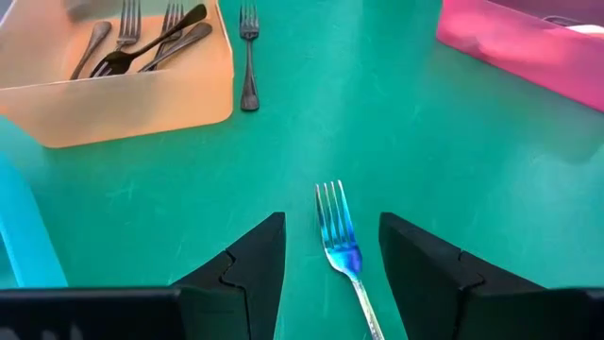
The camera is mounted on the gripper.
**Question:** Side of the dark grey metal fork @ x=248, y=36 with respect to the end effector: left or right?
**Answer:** left

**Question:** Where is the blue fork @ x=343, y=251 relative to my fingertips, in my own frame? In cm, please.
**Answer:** 1.7 centimetres to the right, 7.2 centimetres down, 9.0 centimetres forward

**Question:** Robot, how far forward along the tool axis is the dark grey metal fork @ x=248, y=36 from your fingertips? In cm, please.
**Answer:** about 32.9 centimetres

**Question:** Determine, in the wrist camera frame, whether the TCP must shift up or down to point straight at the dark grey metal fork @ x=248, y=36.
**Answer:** up

